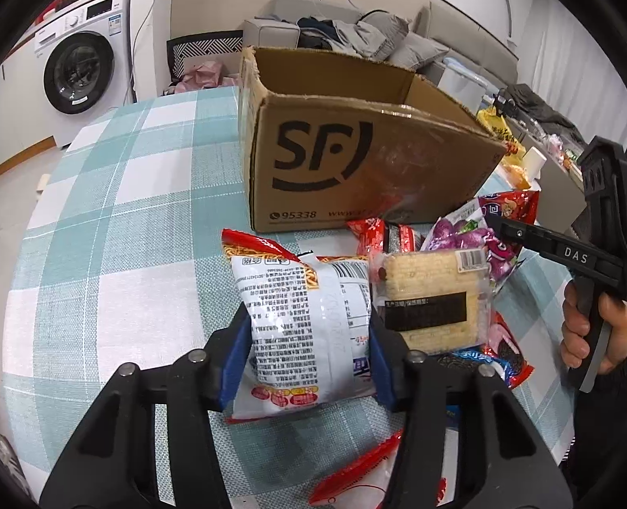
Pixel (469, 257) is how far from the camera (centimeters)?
approx. 12.2 cm
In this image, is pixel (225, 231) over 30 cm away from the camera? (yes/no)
no
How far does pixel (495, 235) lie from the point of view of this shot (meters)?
approx. 0.171 m
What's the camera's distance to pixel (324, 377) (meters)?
approx. 0.092 m
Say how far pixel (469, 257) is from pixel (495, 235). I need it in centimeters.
approx. 8.6 cm
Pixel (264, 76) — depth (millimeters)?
approx. 190 mm
